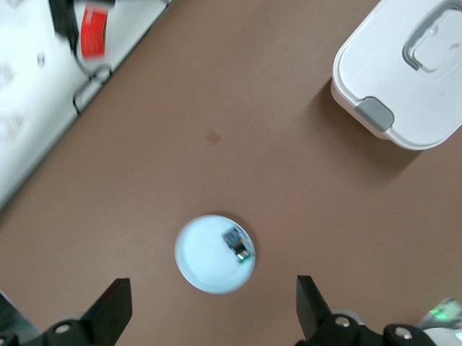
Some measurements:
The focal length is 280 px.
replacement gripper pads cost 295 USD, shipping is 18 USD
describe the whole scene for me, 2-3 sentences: The camera looks down at a plain brown surface with black gripper fingers at the bottom edge. A round white dish holding a small dark part sits near the lower middle, and a white box with a grey latch is at the top right. A white panel with a black cable and a red tag is at the top left.
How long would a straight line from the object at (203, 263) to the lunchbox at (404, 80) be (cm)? Approximately 56 cm.
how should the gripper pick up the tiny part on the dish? Gently, by its edges.
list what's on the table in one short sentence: A white round dish with a small electronic-looking part on it, a white lidded box with a grey latch, and a white panel with a black cable and red tag.
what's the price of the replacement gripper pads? 295 USD
